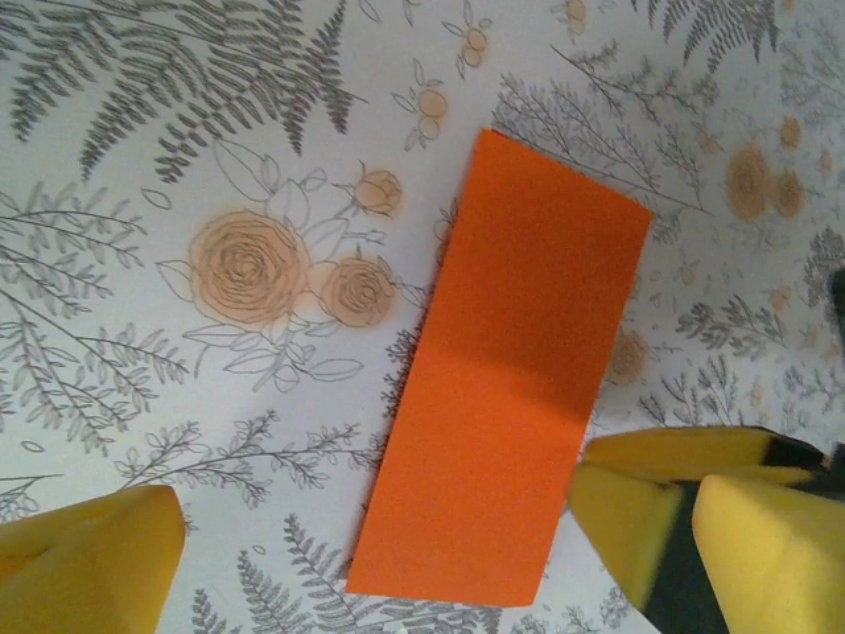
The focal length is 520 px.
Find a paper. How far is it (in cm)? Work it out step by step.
Position in the image: (523, 317)
Endpoints: (439, 598), (567, 169)
Size in pixels = sqrt((567 - 439)^2 + (598 - 169)^2) = 448 px
Physical size ≈ 19.9 cm
Distance from the camera = focal length * physical size / size in pixels = 520 * 19.9 / 448 = 23.1 cm
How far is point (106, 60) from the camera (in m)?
0.16
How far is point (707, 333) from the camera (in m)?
0.29
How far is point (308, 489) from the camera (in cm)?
19.3
